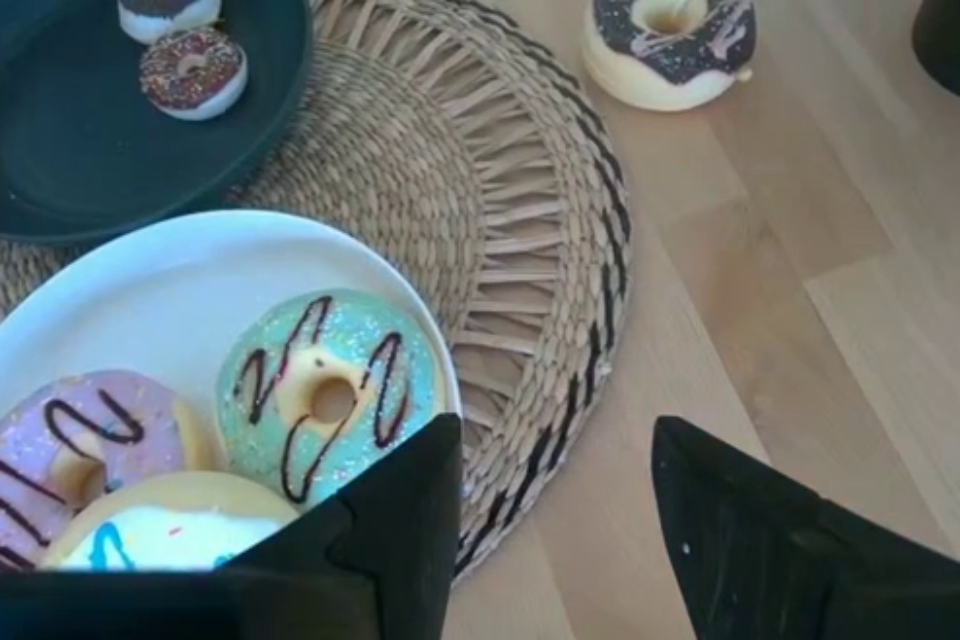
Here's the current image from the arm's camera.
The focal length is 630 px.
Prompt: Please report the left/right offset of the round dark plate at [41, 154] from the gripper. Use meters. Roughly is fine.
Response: About 0.23 m to the left.

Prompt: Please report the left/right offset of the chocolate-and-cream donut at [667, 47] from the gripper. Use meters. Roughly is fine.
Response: About 0.06 m to the right.

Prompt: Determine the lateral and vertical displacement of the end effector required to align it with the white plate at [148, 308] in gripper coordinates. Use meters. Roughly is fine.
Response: Go 0.16 m to the left and 0.02 m down.

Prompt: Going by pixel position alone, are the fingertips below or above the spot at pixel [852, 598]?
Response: In the photo, the fingertips are above the spot at pixel [852, 598].

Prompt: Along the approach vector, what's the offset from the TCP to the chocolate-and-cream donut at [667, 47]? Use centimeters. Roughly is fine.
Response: 21 cm.

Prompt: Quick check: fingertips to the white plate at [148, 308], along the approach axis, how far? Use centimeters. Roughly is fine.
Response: Close to 16 cm.

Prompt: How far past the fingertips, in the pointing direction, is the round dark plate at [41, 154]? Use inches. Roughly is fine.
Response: Still 9 in.

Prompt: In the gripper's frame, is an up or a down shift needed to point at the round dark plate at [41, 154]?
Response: You'd move up.

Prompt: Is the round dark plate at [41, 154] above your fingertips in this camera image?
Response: Yes.

